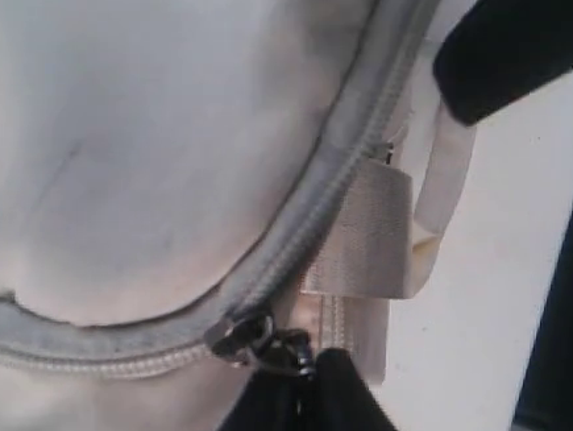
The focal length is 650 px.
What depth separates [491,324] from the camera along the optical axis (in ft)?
1.105

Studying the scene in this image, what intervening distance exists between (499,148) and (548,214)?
0.143ft

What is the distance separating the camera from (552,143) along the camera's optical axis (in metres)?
0.349

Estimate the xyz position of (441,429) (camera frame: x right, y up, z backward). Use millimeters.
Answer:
(79, -109, -330)

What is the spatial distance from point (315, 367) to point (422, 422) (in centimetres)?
24.7

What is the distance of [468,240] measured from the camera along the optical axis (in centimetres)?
34.2

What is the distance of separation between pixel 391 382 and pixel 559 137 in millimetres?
159

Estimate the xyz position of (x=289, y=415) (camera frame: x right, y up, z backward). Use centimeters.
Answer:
(0.0, -2.9, -9.4)

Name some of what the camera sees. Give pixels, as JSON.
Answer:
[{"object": "slider", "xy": [241, 336]}, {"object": "webbing strap", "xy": [366, 233]}]

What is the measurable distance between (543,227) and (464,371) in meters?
0.088

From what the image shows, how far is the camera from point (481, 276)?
0.341 meters

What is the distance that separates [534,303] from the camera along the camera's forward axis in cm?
33.9

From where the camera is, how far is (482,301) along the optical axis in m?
0.339

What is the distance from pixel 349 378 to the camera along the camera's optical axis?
0.102 metres

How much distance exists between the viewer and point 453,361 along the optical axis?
334 mm
